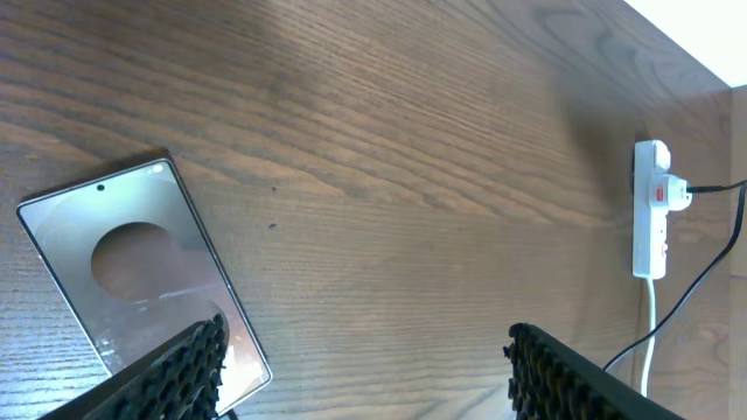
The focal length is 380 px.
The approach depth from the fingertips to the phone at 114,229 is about 11 cm.
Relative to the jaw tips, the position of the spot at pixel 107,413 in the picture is lower.
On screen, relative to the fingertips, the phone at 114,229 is higher.
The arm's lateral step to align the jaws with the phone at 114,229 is 15 cm left.
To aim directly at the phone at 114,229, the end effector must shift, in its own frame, down.
